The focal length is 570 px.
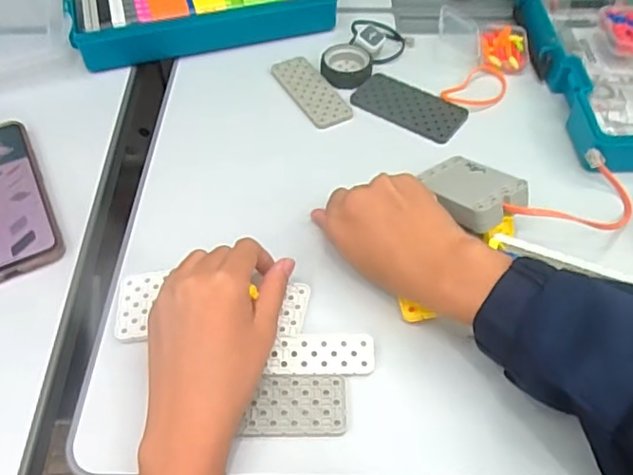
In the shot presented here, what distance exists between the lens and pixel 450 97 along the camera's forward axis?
52.6cm

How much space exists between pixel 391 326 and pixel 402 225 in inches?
2.73

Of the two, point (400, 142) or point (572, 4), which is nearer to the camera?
point (400, 142)

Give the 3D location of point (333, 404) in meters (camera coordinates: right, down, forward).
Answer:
(0.010, 0.101, 0.348)

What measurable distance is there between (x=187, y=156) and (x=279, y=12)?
194 mm

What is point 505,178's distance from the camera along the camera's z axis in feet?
1.37

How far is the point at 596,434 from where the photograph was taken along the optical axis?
0.28 meters

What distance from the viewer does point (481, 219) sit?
0.40 m

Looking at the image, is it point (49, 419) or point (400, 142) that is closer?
point (49, 419)

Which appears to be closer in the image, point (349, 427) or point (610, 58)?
point (349, 427)

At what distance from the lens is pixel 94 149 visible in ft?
1.59

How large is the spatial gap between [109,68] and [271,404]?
0.37 metres

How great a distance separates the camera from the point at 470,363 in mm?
364

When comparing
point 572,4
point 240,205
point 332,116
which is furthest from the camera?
point 572,4

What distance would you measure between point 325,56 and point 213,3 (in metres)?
0.12

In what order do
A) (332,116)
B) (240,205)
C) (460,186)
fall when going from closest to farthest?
(460,186) → (240,205) → (332,116)

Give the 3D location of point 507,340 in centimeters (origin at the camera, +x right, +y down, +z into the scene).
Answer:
(10.6, 5.7, 31.8)

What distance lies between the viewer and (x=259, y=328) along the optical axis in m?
0.34

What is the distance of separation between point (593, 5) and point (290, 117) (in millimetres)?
330

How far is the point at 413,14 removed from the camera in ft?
2.05

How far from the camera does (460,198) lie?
1.325 ft

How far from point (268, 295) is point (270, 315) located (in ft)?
0.05

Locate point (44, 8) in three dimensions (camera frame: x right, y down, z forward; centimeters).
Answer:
(-27.7, -23.3, 58.3)
